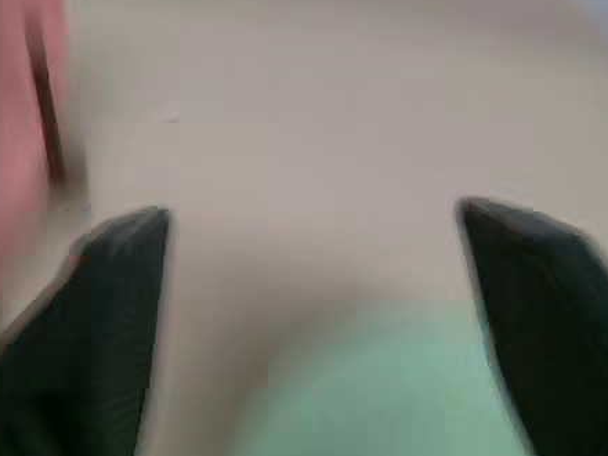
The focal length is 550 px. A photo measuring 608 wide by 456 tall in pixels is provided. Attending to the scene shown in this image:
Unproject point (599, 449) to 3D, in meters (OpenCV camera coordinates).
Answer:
(0.034, 0.026, 0.068)

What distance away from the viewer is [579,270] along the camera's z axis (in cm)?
7.3

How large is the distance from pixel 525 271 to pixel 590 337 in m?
0.014

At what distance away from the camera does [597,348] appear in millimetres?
65

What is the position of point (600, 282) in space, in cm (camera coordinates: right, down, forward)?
(3.7, 0.7, 7.1)

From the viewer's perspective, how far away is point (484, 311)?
3.64 inches

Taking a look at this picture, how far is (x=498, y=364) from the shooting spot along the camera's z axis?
3.49 inches

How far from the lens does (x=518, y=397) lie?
81 millimetres

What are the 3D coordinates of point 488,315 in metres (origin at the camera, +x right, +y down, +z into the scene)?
(0.029, 0.014, 0.091)

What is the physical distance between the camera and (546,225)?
0.083 metres

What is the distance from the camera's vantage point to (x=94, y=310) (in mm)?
65

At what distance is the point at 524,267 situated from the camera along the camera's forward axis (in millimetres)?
78

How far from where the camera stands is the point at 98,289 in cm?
6.8
